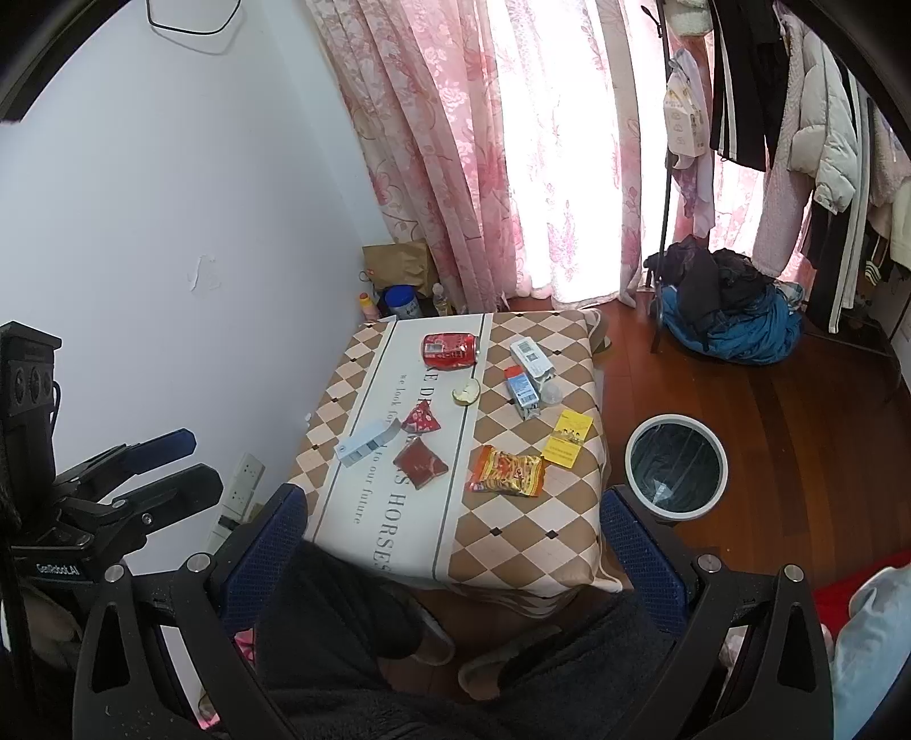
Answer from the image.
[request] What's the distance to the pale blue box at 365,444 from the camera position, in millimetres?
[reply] 596 mm
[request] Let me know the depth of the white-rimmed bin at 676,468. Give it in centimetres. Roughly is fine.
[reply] 74 cm
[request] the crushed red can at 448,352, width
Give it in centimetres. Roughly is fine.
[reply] 7 cm
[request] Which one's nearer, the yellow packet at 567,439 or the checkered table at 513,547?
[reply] the checkered table
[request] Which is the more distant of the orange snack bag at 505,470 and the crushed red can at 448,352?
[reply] the crushed red can
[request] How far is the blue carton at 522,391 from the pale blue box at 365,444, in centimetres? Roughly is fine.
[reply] 28 cm
